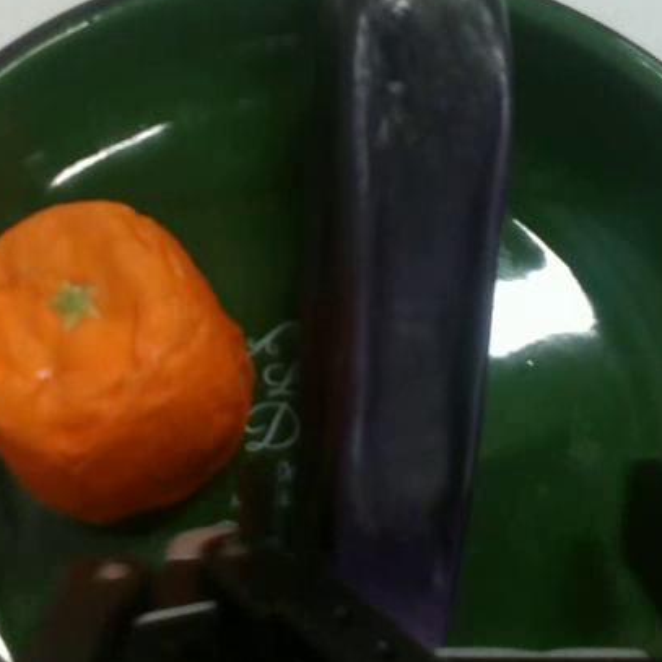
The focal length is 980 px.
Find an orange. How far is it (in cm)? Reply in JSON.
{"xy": [95, 357], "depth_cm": 18.2}
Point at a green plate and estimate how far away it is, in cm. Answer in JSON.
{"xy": [649, 400], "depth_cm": 22.2}
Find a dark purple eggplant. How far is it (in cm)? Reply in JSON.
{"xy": [409, 270], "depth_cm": 18.6}
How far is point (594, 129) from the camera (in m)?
0.223
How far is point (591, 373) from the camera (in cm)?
22.7
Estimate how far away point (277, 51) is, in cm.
23.3
